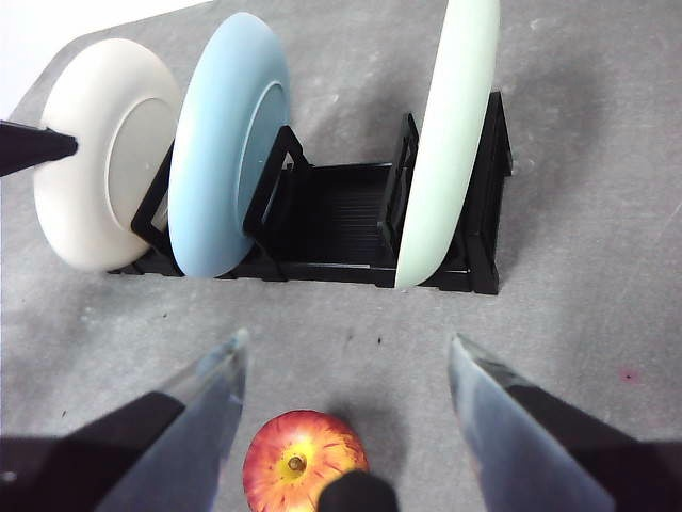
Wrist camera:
The forward distance from the fingertips along the tool axis to the light blue plate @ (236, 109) is 190 millimeters.
Measured against the claw, the light blue plate lies left.
For pointing at the apple, the required shift in the wrist image is down.
The axial distance from the jaws to the apple is 100 millimeters.
In my own camera frame, to point at the light blue plate I have to go up.
